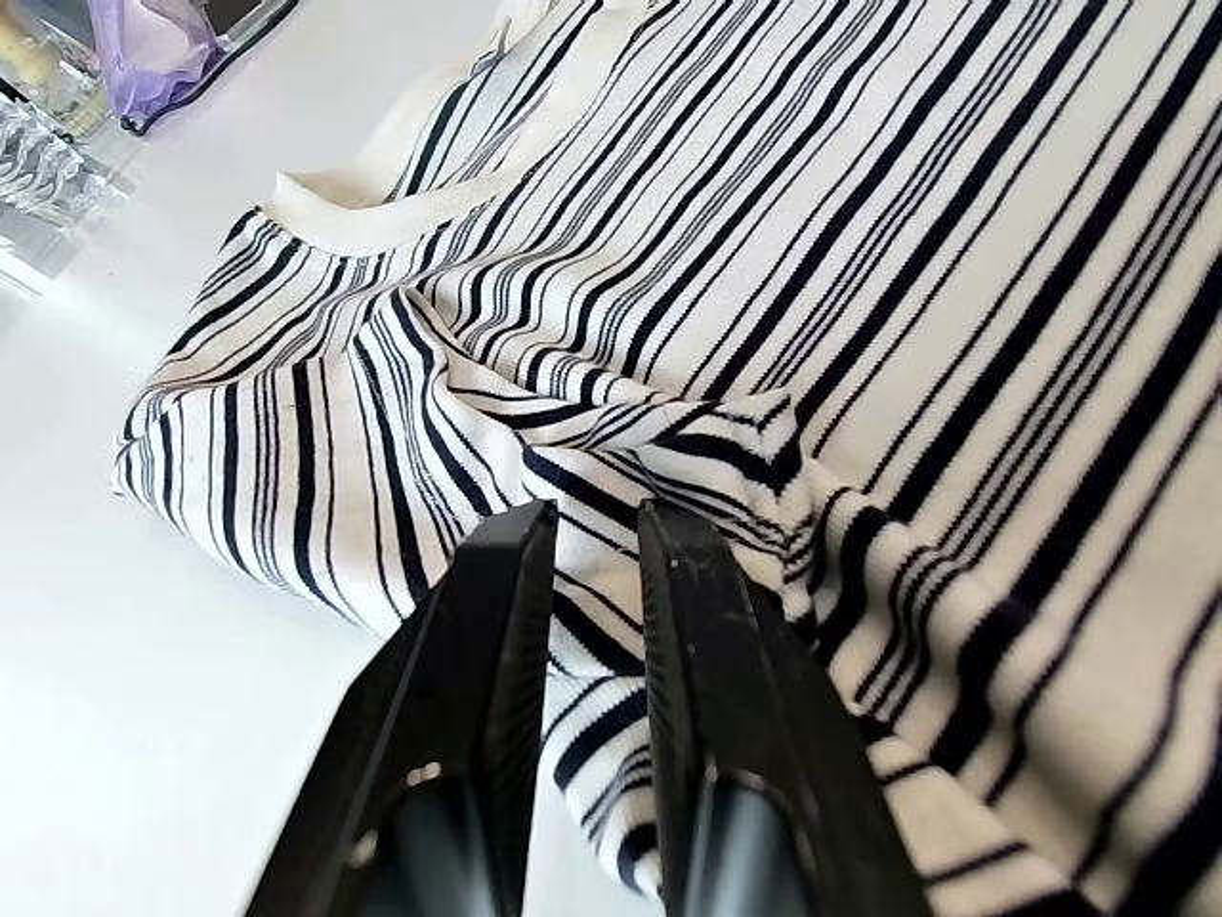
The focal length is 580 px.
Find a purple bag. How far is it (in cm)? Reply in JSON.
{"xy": [159, 46], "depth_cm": 48.3}
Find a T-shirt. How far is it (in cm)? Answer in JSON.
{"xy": [850, 281], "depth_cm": 11.5}
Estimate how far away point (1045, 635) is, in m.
0.073
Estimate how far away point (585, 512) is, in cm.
10.9
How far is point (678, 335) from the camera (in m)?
0.124
